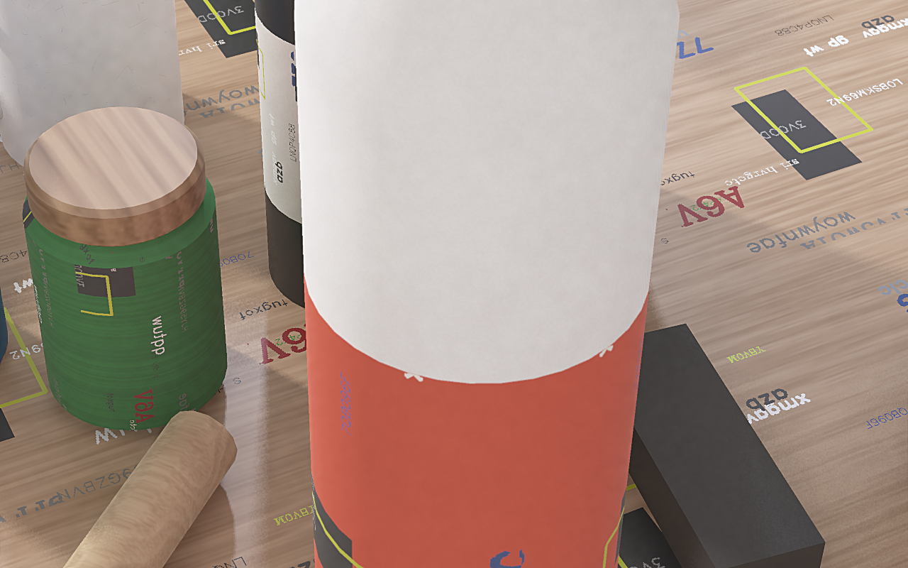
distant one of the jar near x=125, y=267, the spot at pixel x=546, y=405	jar near x=125, y=267
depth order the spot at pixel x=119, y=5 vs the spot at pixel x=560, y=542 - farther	spot at pixel x=119, y=5
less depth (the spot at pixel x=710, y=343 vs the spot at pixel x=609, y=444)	spot at pixel x=609, y=444
